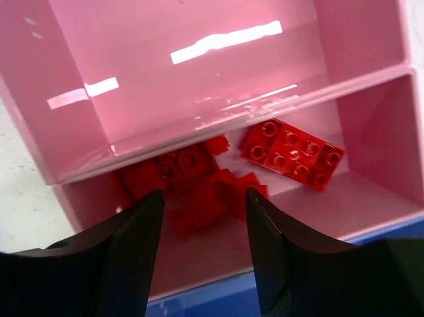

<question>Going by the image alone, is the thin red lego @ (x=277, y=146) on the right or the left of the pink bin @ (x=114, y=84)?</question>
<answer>right</answer>
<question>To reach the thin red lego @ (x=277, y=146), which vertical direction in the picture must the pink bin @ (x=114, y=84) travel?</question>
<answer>down</answer>
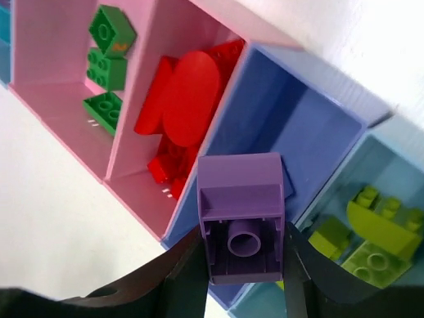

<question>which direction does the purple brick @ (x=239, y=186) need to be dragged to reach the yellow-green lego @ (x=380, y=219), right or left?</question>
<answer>right</answer>
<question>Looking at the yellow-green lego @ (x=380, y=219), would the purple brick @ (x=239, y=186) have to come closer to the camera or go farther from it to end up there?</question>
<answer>farther</answer>
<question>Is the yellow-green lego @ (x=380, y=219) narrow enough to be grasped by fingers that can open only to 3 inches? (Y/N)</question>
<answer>Y</answer>
